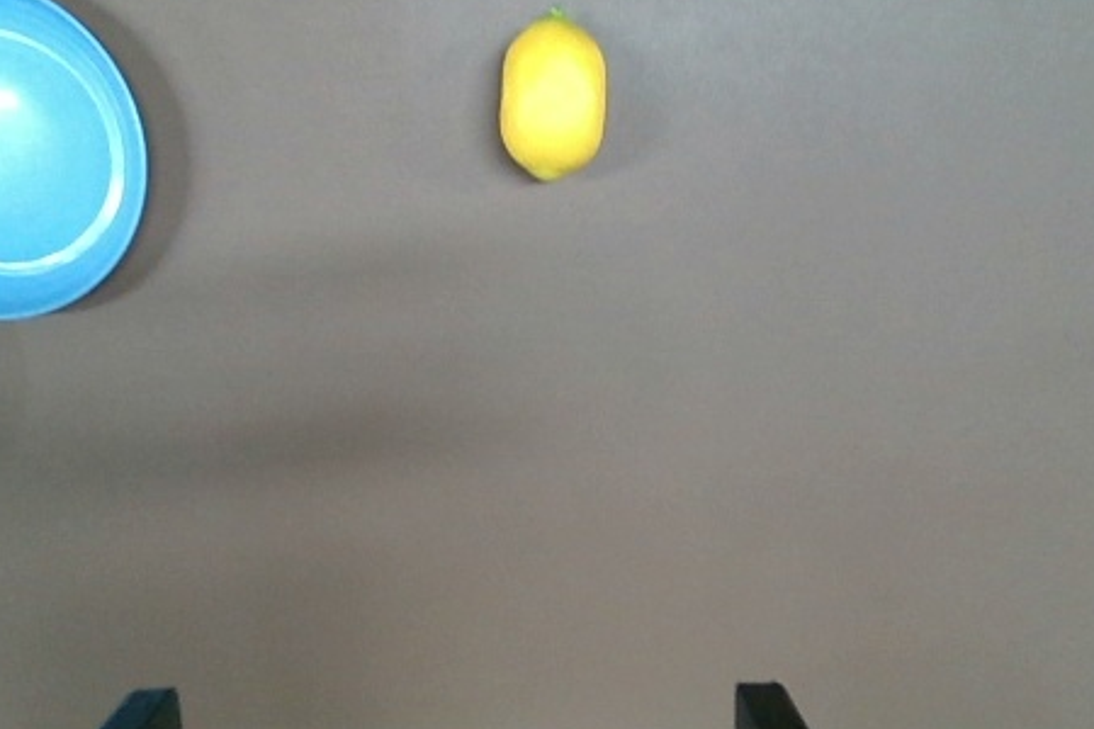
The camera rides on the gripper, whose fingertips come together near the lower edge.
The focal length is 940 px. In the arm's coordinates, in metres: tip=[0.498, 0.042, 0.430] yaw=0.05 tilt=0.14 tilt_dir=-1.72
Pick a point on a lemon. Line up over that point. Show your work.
Lemon: at (553, 66)
Where the gripper would land: (517, 278)
Error right in the image ≈ 0.021 m
Error up in the image ≈ 0.122 m
Image right, in the arm's axes = (cos(yaw), sin(yaw)) = (cos(0.05), sin(0.05)) = (0.999, 0.050)
Image up, in the arm's axes = (-sin(yaw), cos(yaw)) = (-0.050, 0.999)
Move = error right * image right + error up * image up = 0.021 * (0.999, 0.050) + 0.122 * (-0.050, 0.999) = (0.015, 0.123) m
Goal = tip + move = (0.498, 0.042) + (0.015, 0.123) = (0.513, 0.165) m
Distance to move = sqrt(0.015^2 + 0.123^2) = 0.124 m
Lined up before moving (within 0.02 m)? 0.124 >= 0.02, so no
